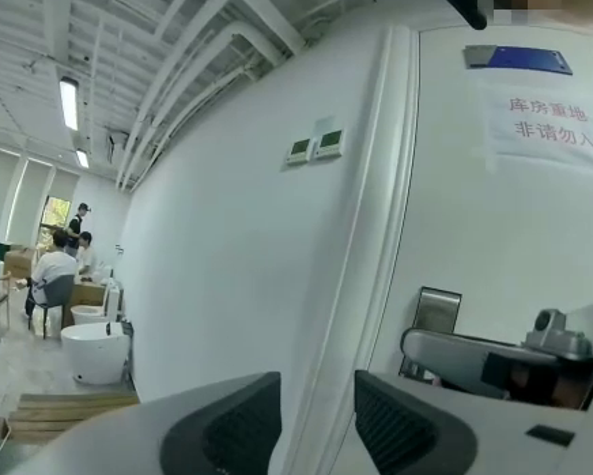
Depth ordering question: the surface at column 221, row 174 in front of the surface at column 465, row 261 relative to the camera?
No.

depth of the surface at column 181, row 256 relative to the lock plate at column 433, row 324, how much more
In millimeters, please.
Close to 757 mm.

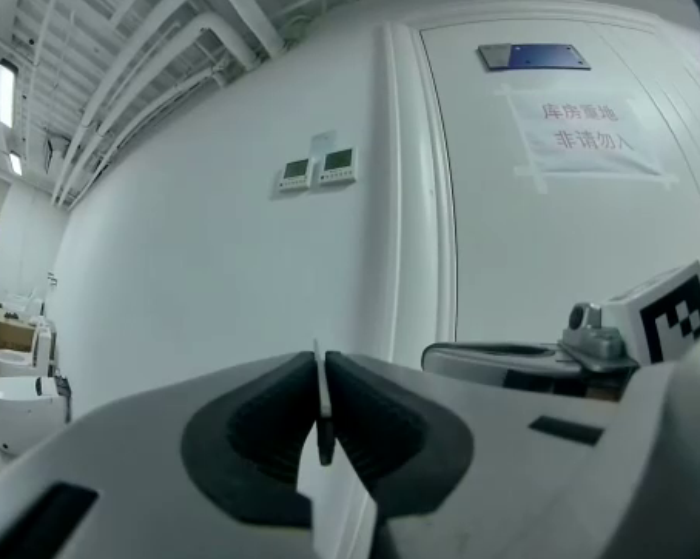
Depth ordering question: the surface at column 370, row 73 in front of the surface at column 111, row 205 relative to the camera?
Yes.

depth of the surface at column 252, row 26 relative to the surface at column 404, row 96, how much more
In millimeters, please.
Close to 125 mm.

